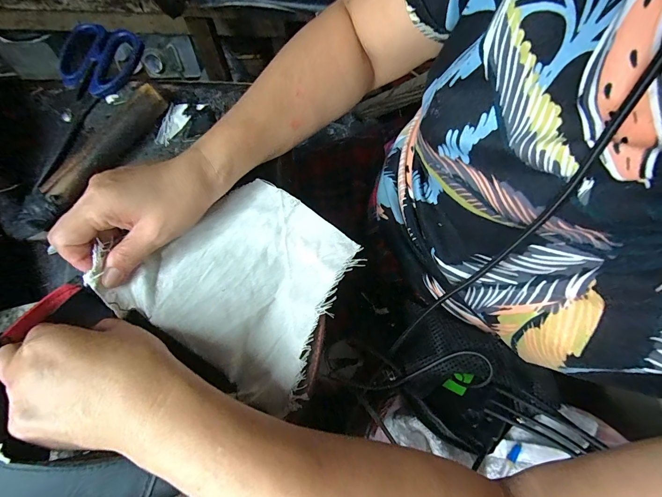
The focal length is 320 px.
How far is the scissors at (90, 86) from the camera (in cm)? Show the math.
Opposite edges: (144, 49), (35, 182)
True size across the line of sight ≈ 17.5 cm
Size in the image = √((144 − 35)² + (182 − 49)²) = 172 px
Depth = focal length × true size ÷ size in the image = 320 × 17.5 ÷ 172 = 32.6 cm
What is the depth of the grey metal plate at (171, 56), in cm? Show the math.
Opposite edges: (141, 60), (198, 60)
True size across the line of sight ≈ 15.0 cm
Size in the image = 198 − 141 = 57 px
Depth = focal length × true size ÷ size in the image = 320 × 15.0 ÷ 57 = 84.2 cm
